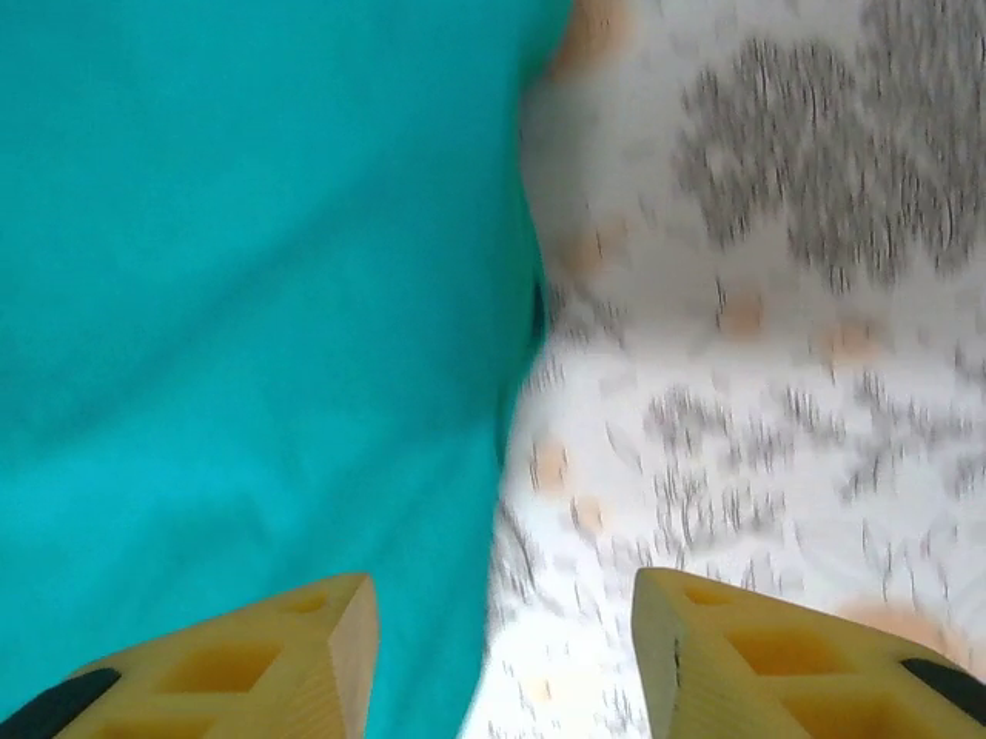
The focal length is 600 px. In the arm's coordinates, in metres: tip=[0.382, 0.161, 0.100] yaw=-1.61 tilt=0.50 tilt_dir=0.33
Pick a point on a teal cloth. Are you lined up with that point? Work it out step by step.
Teal cloth: pixel (271, 262)
Where the gripper would land: (558, 497)
Gap right in the image ≈ -0.086 m
Gap up in the image ≈ 0.073 m
Image right, in the arm's axes = (cos(yaw), sin(yaw)) = (cos(-1.61), sin(-1.61)) = (-0.039, -0.999)
Image up, in the arm's axes = (-sin(yaw), cos(yaw)) = (0.999, -0.039)
Move = gap right · image right + gap up · image up = -0.086 · (-0.039, -0.999) + 0.073 · (0.999, -0.039) = (0.076, 0.083) m
New position = tip + move = (0.382, 0.161) + (0.076, 0.083) = (0.458, 0.244) m
Distance to move = √(0.076² + 0.083²) = 0.113 m
Lined up (within 0.02 m)? 0.113 ≥ 0.02, so no
